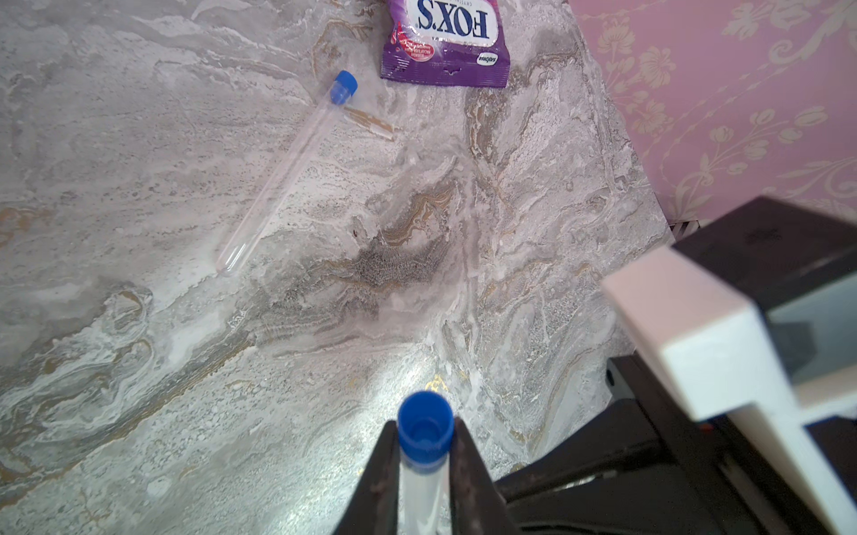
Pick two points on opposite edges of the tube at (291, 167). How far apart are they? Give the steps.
True size ≈ 16.1 cm
Opposite edges: (222, 274), (351, 74)
Size in pixels = √((351 − 222)² + (274 − 74)²) = 238 px
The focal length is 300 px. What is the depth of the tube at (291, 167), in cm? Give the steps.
Depth = focal length × true size / size in pixels = 300 × 16.1 / 238 = 20.3 cm
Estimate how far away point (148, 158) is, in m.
0.180
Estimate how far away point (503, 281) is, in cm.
30.3
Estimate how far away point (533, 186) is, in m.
0.327
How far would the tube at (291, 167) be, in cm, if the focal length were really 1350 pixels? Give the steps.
Depth = focal length × true size / size in pixels = 1350 × 16.1 / 238 = 91.3 cm
